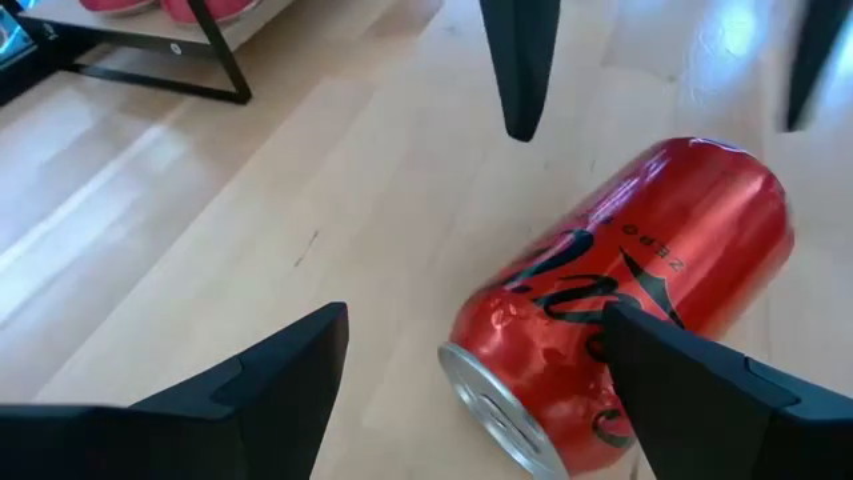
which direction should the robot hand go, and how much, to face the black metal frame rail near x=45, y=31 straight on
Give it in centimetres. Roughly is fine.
left 31 cm; up 10 cm
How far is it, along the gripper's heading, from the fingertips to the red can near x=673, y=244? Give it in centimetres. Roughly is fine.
about 2 cm
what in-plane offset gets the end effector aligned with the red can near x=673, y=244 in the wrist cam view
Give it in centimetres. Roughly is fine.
right 6 cm; up 1 cm
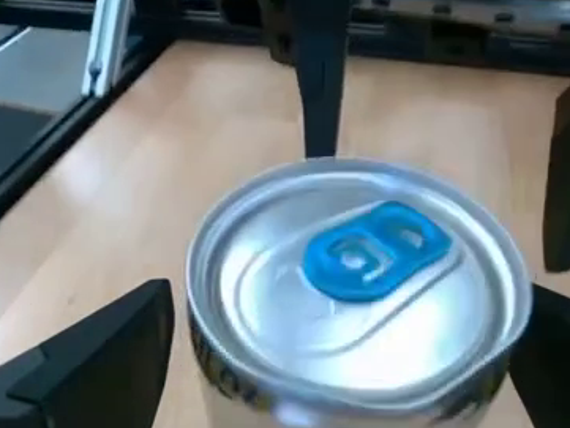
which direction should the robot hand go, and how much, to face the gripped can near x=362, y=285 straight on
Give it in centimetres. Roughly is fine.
right 0 cm; up 2 cm
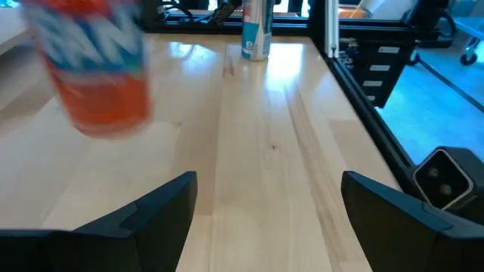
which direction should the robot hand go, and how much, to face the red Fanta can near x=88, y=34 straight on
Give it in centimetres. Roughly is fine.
left 9 cm; up 6 cm
